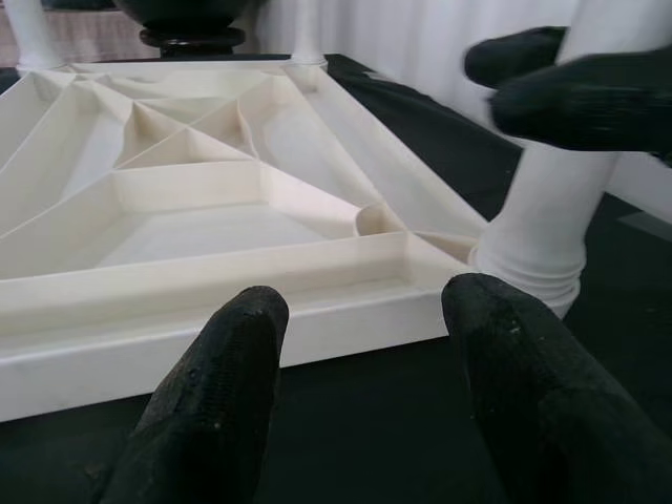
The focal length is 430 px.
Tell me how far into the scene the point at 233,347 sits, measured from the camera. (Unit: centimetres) 7.2 cm
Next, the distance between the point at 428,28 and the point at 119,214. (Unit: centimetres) 62.1 cm
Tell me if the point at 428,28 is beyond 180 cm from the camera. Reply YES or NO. NO
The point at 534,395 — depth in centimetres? 6.2 cm
